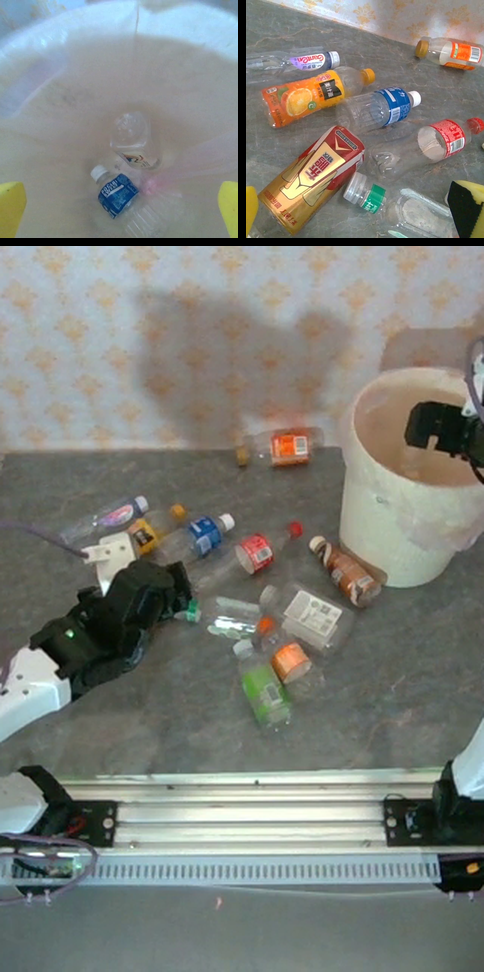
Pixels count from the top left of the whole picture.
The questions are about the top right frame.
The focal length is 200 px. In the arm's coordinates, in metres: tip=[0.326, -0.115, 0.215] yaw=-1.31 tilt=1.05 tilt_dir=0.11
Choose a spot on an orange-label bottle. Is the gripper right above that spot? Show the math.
Orange-label bottle: pixel (307, 97)
Going straight down, the gripper lands at: (315, 225)
Offset right in the image ~ -0.032 m
Offset up in the image ~ 0.169 m
Image right, in the arm's axes = (cos(yaw), sin(yaw)) = (cos(-1.31), sin(-1.31)) = (0.258, -0.966)
Image up, in the arm's axes = (-sin(yaw), cos(yaw)) = (0.966, 0.258)
Move = offset right * image right + offset up * image up = -0.032 * (0.258, -0.966) + 0.169 * (0.966, 0.258) = (0.155, 0.075) m
Target = tip + move = (0.326, -0.115) + (0.155, 0.075) = (0.481, -0.040) m
Length of the move = sqrt(0.155**2 + 0.075**2) = 0.172 m
Lined up (within 0.02 m)? 0.172 >= 0.02, so no
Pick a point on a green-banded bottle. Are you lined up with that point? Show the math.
Green-banded bottle: pixel (368, 197)
Going straight down, the gripper lands at: (315, 225)
Offset right in the image ~ 0.061 m
Offset up in the image ~ 0.030 m
Image right, in the arm's axes = (cos(yaw), sin(yaw)) = (cos(-1.31), sin(-1.31)) = (0.258, -0.966)
Image up, in the arm's axes = (-sin(yaw), cos(yaw)) = (0.966, 0.258)
Move = offset right * image right + offset up * image up = 0.061 * (0.258, -0.966) + 0.030 * (0.966, 0.258) = (0.045, -0.051) m
Target = tip + move = (0.326, -0.115) + (0.045, -0.051) = (0.371, -0.166) m
Length of the move = sqrt(0.045**2 + (-0.051)**2) = 0.068 m
Lined up (within 0.02 m)? 0.068 >= 0.02, so no
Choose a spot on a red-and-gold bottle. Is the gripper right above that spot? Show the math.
Red-and-gold bottle: pixel (312, 183)
Going straight down, the gripper lands at: (315, 225)
Offset right in the image ~ -0.012 m
Offset up in the image ~ 0.038 m
Image right, in the arm's axes = (cos(yaw), sin(yaw)) = (cos(-1.31), sin(-1.31)) = (0.258, -0.966)
Image up, in the arm's axes = (-sin(yaw), cos(yaw)) = (0.966, 0.258)
Move = offset right * image right + offset up * image up = -0.012 * (0.258, -0.966) + 0.038 * (0.966, 0.258) = (0.034, 0.021) m
Target = tip + move = (0.326, -0.115) + (0.034, 0.021) = (0.360, -0.094) m
Length of the move = sqrt(0.034**2 + 0.021**2) = 0.040 m
Lined up (within 0.02 m)? 0.040 >= 0.02, so no
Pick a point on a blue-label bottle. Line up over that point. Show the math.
Blue-label bottle: pixel (384, 109)
Going straight down, the gripper lands at: (315, 225)
Offset right in the image ~ 0.089 m
Offset up in the image ~ 0.163 m
Image right, in the arm's axes = (cos(yaw), sin(yaw)) = (cos(-1.31), sin(-1.31)) = (0.258, -0.966)
Image up, in the arm's axes = (-sin(yaw), cos(yaw)) = (0.966, 0.258)
Move = offset right * image right + offset up * image up = 0.089 * (0.258, -0.966) + 0.163 * (0.966, 0.258) = (0.180, -0.044) m
Target = tip + move = (0.326, -0.115) + (0.180, -0.044) = (0.506, -0.159) m
Length of the move = sqrt(0.180**2 + (-0.044)**2) = 0.185 m
Already lined up (within 0.02 m)? 0.185 >= 0.02, so no
